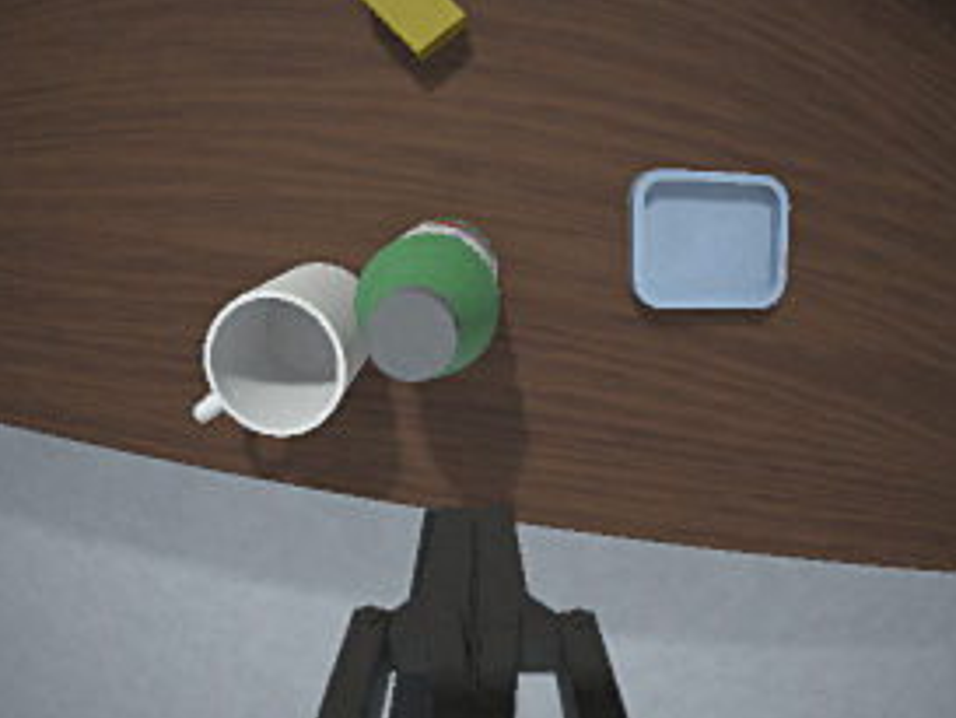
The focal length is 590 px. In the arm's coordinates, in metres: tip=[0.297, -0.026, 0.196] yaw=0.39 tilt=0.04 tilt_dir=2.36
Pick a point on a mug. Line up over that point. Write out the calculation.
Mug: pixel (285, 351)
Spot straight below the gripper: (484, 328)
Gap right in the picture ≈ -0.119 m
Gap up in the picture ≈ -0.014 m
Picture right, in the arm's axes = (cos(yaw), sin(yaw)) = (cos(0.39), sin(0.39)) = (0.925, 0.380)
Picture up, in the arm's axes = (-sin(yaw), cos(yaw)) = (-0.380, 0.925)
Move = gap right × picture right + gap up × picture up = -0.119 × (0.925, 0.380) + (-0.014) × (-0.380, 0.925) = (-0.105, -0.058) m
Target = tip + move = (0.297, -0.026) + (-0.105, -0.058) = (0.192, -0.084) m
Length of the move = √((-0.105)² + (-0.058)²) = 0.120 m
Lined up before moving (within 0.02 m)? 0.120 ≥ 0.02, so no
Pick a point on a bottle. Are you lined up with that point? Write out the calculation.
Bottle: pixel (418, 316)
Spot straight below the gripper: (484, 328)
Gap right in the picture ≈ -0.021 m
Gap up in the picture ≈ 0.042 m
Picture right, in the arm's axes = (cos(yaw), sin(yaw)) = (cos(0.39), sin(0.39)) = (0.925, 0.380)
Picture up, in the arm's axes = (-sin(yaw), cos(yaw)) = (-0.380, 0.925)
Move = gap right × picture right + gap up × picture up = -0.021 × (0.925, 0.380) + 0.042 × (-0.380, 0.925) = (-0.035, 0.031) m
Target = tip + move = (0.297, -0.026) + (-0.035, 0.031) = (0.262, 0.005) m
Length of the move = √((-0.035)² + 0.031²) = 0.047 m
Lined up (within 0.02 m)? 0.047 ≥ 0.02, so no
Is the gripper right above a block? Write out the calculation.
Block: pixel (414, 8)
Spot straight below the gripper: (484, 328)
Gap right in the picture ≈ -0.040 m
Gap up in the picture ≈ 0.177 m
Picture right, in the arm's axes = (cos(yaw), sin(yaw)) = (cos(0.39), sin(0.39)) = (0.925, 0.380)
Picture up, in the arm's axes = (-sin(yaw), cos(yaw)) = (-0.380, 0.925)
Move = gap right × picture right + gap up × picture up = -0.040 × (0.925, 0.380) + 0.177 × (-0.380, 0.925) = (-0.104, 0.149) m
Target = tip + move = (0.297, -0.026) + (-0.104, 0.149) = (0.193, 0.123) m
Length of the move = √((-0.104)² + 0.149²) = 0.182 m
Lined up (within 0.02 m)? 0.182 ≥ 0.02, so no
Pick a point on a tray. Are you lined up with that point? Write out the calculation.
Tray: pixel (705, 239)
Spot straight below the gripper: (484, 328)
Gap right in the picture ≈ 0.124 m
Gap up in the picture ≈ 0.060 m
Picture right, in the arm's axes = (cos(yaw), sin(yaw)) = (cos(0.39), sin(0.39)) = (0.925, 0.380)
Picture up, in the arm's axes = (-sin(yaw), cos(yaw)) = (-0.380, 0.925)
Move = gap right × picture right + gap up × picture up = 0.124 × (0.925, 0.380) + 0.060 × (-0.380, 0.925) = (0.092, 0.103) m
Target = tip + move = (0.297, -0.026) + (0.092, 0.103) = (0.389, 0.077) m
Length of the move = √(0.092² + 0.103²) = 0.138 m
Lined up (within 0.02 m)? 0.138 ≥ 0.02, so no
